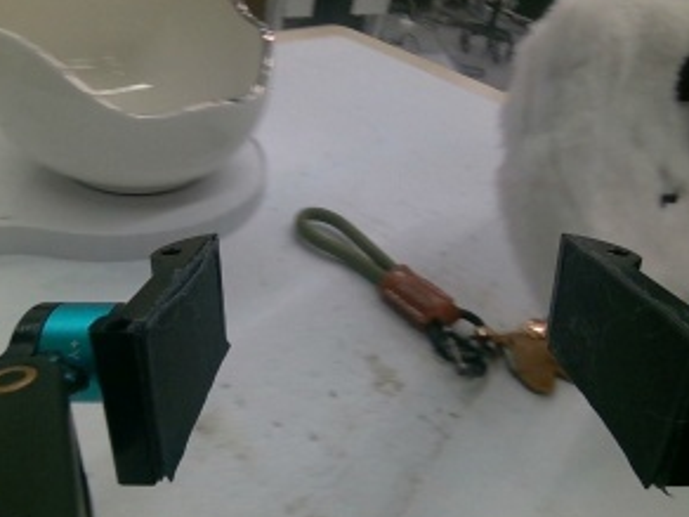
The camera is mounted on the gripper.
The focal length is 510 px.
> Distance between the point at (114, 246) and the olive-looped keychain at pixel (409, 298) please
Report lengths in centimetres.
14.0
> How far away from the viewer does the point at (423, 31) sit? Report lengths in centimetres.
366.5
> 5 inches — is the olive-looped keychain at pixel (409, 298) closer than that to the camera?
no
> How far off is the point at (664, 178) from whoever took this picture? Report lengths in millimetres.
199
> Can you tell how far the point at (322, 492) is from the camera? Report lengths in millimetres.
171
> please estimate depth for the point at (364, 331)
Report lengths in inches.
9.3
